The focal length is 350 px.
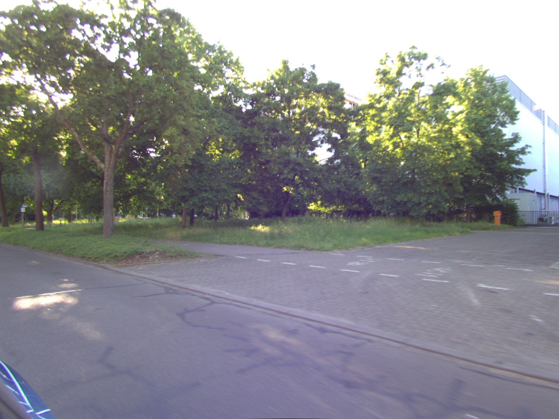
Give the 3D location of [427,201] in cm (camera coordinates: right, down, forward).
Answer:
(872, -44, 2019)

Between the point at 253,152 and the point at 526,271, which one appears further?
the point at 253,152

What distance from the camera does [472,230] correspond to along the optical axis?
23.5 meters

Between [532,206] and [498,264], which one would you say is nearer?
[498,264]

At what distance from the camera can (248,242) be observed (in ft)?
48.5

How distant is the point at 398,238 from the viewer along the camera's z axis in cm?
1571

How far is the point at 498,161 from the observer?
24574 mm

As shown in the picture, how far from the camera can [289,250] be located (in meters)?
12.7

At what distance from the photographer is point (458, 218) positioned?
27640mm

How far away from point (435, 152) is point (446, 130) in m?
2.09

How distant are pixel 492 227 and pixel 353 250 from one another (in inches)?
675

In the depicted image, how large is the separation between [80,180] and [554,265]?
1166 inches

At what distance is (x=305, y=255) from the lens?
11.3 m

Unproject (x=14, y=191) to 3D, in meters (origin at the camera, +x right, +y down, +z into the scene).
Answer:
(-35.36, -2.36, 47.78)

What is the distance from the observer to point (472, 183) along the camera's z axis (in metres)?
25.2

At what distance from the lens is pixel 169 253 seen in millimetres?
11834

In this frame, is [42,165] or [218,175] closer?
[218,175]

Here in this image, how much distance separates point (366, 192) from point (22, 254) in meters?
19.9

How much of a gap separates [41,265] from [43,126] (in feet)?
26.9

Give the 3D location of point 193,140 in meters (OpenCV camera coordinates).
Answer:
(-3.42, -2.65, 13.96)

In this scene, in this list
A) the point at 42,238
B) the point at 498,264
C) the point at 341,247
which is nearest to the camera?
the point at 498,264

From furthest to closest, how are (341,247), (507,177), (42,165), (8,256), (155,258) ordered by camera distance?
(507,177), (42,165), (8,256), (341,247), (155,258)

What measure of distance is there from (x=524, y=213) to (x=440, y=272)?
29.8 meters
